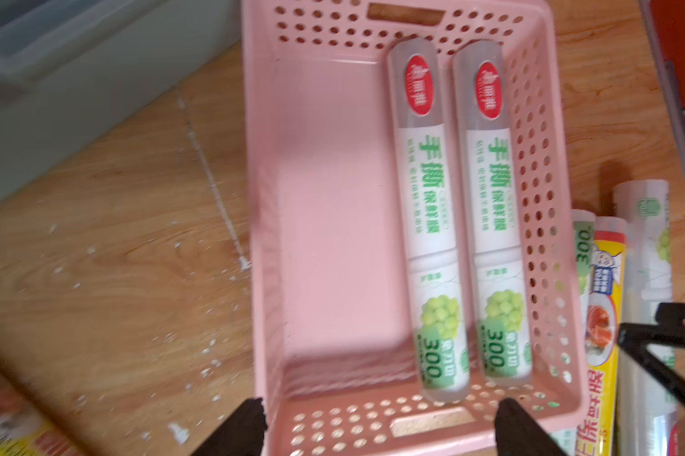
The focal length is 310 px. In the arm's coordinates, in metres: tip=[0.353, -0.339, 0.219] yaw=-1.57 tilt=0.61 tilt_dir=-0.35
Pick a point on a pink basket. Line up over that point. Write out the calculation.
Pink basket: at (351, 417)
Where the gripper would land: (326, 319)
Error right in the picture ≈ 0.018 m
Error up in the picture ≈ -0.071 m
Picture right, in the arm's axes = (cos(yaw), sin(yaw)) = (cos(-1.57), sin(-1.57)) = (0.001, -1.000)
Picture up, in the arm's axes = (-sin(yaw), cos(yaw)) = (1.000, 0.001)
Move = error right × picture right + error up × picture up = 0.018 × (0.001, -1.000) + (-0.071) × (1.000, 0.001) = (-0.071, -0.018) m
Target = tip + move = (0.353, -0.339) + (-0.071, -0.018) = (0.282, -0.357) m
Distance to move = √((-0.071)² + (-0.018)²) = 0.073 m
Lined up already (within 0.02 m)? 0.073 ≥ 0.02, so no
